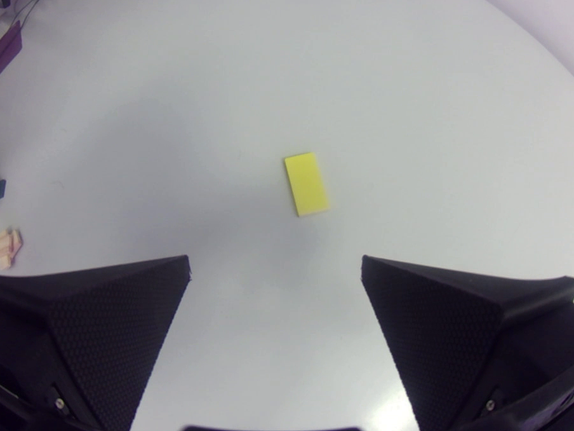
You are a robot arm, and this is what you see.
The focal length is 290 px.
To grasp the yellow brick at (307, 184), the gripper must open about 2cm.
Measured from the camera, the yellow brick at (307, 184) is 19cm away.
